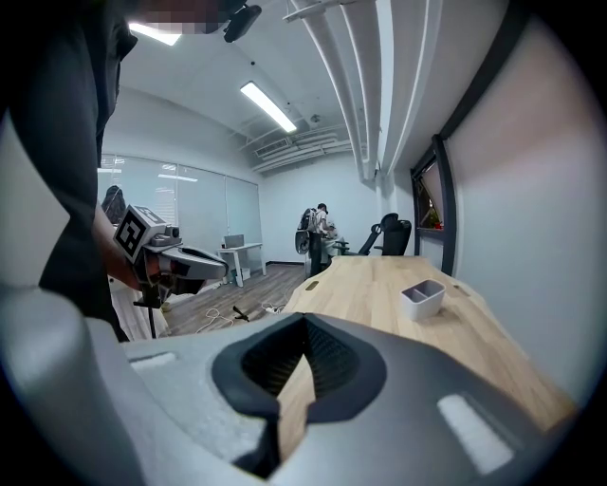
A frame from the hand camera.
Need depth of the point at (234, 124) from the camera. Answer: 2.39 metres
Need depth of the point at (275, 204) from the camera. Answer: 4.02 metres
Need depth of the point at (227, 191) from the camera. Answer: 3.05 metres
Need depth of the point at (389, 309) from the camera. Answer: 0.42 metres
Need depth of the point at (293, 214) from the camera. Answer: 3.85 metres
Need depth of the point at (189, 200) from the camera. Answer: 2.22 metres
